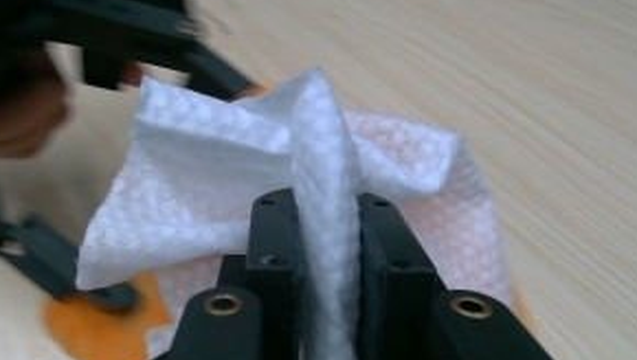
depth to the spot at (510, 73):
34.0 centimetres
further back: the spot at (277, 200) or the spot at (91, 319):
The spot at (91, 319)
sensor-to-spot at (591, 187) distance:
27.4 centimetres
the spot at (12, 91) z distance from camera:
16.8 centimetres
